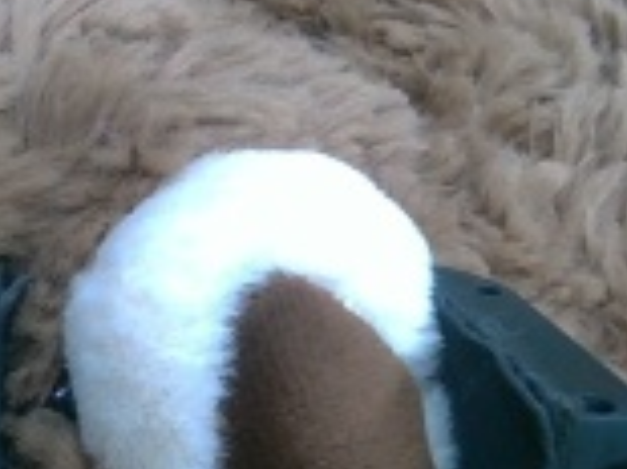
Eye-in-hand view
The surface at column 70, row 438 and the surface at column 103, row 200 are 0.028 metres apart.
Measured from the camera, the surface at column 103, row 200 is 0.102 metres away.
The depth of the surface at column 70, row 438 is 0.091 metres.
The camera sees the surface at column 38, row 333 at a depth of 0.095 metres.
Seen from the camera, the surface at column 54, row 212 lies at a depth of 0.101 metres.
